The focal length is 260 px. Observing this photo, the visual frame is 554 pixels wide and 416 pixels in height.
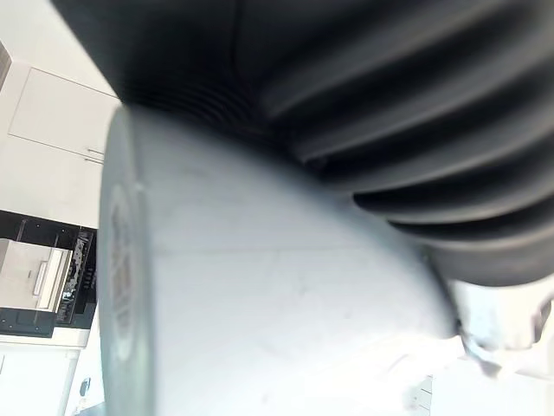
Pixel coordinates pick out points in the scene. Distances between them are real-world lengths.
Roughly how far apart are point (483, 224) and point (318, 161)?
4.3cm

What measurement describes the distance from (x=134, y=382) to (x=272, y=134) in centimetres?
6.3

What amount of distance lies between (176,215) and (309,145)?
35mm

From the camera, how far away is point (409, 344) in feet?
0.251

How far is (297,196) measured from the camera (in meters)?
0.064

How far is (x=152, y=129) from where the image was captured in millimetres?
57

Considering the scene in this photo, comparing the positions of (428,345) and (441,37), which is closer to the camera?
(441,37)

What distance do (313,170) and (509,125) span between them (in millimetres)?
41

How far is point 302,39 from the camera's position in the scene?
4.9 centimetres

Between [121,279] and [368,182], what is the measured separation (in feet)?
0.213

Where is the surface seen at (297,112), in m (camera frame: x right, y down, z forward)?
(0.003, -0.023, 0.061)

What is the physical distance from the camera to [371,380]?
67mm

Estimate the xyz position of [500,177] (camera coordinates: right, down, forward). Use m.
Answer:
(0.047, -0.008, 0.058)

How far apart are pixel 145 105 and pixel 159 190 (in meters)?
0.022

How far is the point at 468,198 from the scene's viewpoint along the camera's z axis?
61 millimetres

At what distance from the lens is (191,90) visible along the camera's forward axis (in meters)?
0.061

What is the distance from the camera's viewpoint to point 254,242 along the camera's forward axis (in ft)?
0.192

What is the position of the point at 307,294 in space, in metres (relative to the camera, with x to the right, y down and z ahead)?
(0.005, 0.018, 0.061)

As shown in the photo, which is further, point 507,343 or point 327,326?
point 507,343

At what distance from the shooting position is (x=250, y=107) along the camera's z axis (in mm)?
62
